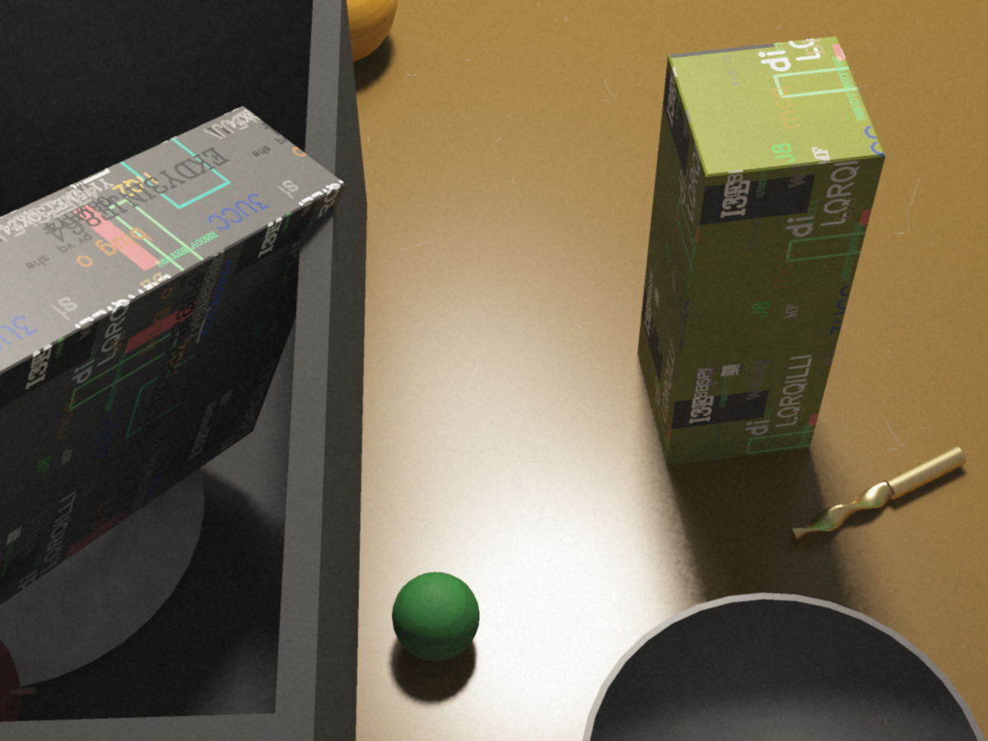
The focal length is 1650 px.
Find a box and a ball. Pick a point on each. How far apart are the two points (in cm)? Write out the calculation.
Box: pixel (752, 244), depth ≈ 68.6 cm
Ball: pixel (435, 616), depth ≈ 72.2 cm
Offset across the image ≈ 20.9 cm
Depth offset = 72.2 - 68.6 = 3.6 cm
Total distance = √(offset across the image² + depth offset²) = √(20.9² + 3.6²) = 21.2 cm
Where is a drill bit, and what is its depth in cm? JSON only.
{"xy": [883, 492], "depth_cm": 79.4}
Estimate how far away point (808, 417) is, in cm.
79.7
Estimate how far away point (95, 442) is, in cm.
64.5
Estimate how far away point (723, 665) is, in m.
0.721
